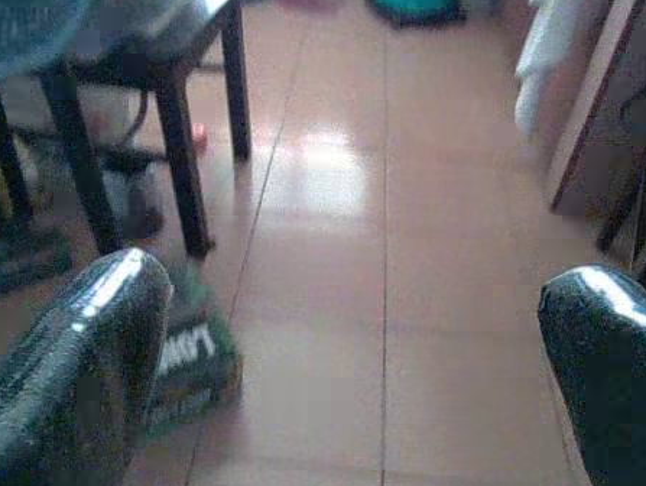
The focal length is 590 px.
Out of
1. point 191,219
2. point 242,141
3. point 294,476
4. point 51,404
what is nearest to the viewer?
point 51,404

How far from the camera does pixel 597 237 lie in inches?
46.84

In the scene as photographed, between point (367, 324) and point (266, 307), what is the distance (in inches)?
7.09

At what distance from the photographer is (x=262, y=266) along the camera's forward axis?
110.3 cm

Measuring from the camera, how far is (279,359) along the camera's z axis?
95.6 cm

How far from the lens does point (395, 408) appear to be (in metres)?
0.904

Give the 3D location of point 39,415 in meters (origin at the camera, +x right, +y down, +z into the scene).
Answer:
(-0.029, 0.018, 0.059)

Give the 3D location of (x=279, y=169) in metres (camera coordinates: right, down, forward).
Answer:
(-0.096, -0.164, 1.321)

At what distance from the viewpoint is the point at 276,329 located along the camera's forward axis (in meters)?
1.000

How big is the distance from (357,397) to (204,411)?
237mm

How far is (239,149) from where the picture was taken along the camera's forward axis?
1.330 m

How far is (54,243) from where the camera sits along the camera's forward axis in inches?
41.40

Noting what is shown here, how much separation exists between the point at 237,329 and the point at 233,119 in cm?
50.9

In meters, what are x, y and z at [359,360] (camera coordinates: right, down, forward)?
(0.060, 0.193, 0.959)

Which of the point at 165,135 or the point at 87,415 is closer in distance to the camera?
the point at 87,415

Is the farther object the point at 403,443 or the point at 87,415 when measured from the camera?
the point at 403,443

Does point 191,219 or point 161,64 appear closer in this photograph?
point 161,64

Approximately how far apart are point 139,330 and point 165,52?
85.3 cm

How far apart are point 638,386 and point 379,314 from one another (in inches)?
37.92

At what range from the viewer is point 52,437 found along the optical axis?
0.061 m

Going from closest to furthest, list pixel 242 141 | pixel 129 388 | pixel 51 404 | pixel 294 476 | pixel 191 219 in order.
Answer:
pixel 51 404
pixel 129 388
pixel 294 476
pixel 191 219
pixel 242 141

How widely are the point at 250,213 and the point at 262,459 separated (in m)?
0.531

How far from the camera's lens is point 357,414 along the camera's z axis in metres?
0.894
